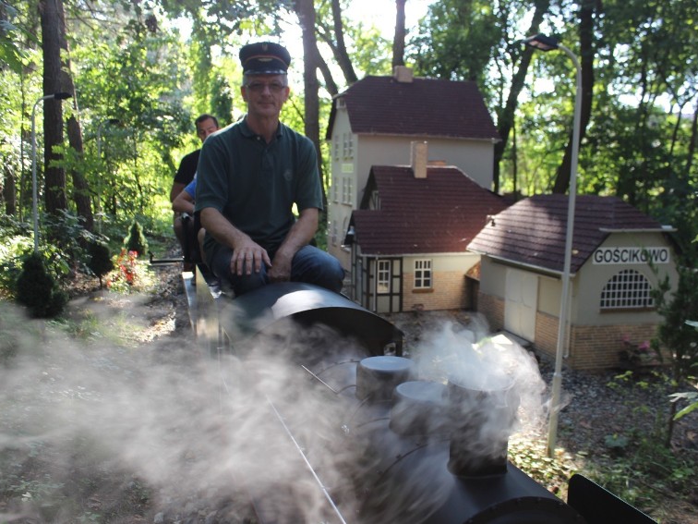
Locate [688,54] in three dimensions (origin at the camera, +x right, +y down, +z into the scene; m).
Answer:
(14.76, -8.99, 24.44)

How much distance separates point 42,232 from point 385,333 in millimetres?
12466

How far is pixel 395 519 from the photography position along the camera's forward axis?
1848 mm

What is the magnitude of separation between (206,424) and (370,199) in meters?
18.9

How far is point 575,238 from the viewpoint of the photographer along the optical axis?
1552cm

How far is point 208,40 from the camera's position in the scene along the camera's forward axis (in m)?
7.54

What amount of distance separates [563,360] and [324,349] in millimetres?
14134

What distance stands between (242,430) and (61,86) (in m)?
12.8

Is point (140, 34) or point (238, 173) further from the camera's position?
point (140, 34)

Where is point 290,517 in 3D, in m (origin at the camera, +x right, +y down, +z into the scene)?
(-0.28, 1.21, 2.65)

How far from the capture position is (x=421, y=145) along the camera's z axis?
2241cm

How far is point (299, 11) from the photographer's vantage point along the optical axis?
15632 mm

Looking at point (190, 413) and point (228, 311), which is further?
point (190, 413)

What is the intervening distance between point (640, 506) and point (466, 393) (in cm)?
733

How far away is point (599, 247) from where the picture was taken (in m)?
14.8

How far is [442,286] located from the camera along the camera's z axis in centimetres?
2080

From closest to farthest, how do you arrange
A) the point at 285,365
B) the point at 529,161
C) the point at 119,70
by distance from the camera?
the point at 285,365 < the point at 119,70 < the point at 529,161

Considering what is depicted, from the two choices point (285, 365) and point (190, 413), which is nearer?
point (285, 365)

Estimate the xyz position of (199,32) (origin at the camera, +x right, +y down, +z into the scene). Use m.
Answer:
(-1.95, -3.00, 7.37)

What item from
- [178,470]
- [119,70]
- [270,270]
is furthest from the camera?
[119,70]

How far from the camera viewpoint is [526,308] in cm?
1687

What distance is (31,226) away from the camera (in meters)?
13.2

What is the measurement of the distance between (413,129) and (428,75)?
6.81 metres
